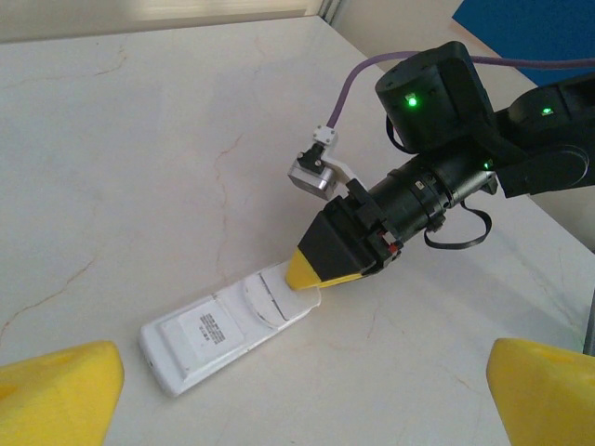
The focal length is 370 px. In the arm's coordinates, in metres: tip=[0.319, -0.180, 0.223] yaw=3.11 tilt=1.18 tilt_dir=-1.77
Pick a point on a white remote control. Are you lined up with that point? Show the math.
White remote control: at (199, 338)
Going straight down, the gripper lands: below the picture
Error right in the picture ≈ -0.009 m
Error up in the picture ≈ 0.076 m
Picture right, in the arm's axes = (cos(yaw), sin(yaw)) = (cos(3.11), sin(3.11)) = (-1.000, 0.032)
Picture up, in the arm's axes = (-sin(yaw), cos(yaw)) = (-0.032, -1.000)
Move = error right × picture right + error up × picture up = -0.009 × (-1.000, 0.032) + 0.076 × (-0.032, -1.000) = (0.007, -0.076) m
Target = tip + move = (0.319, -0.180) + (0.007, -0.076) = (0.326, -0.256) m
Distance to move = √(0.007² + (-0.076)²) = 0.076 m
Lined up (within 0.02 m)? 0.076 ≥ 0.02, so no
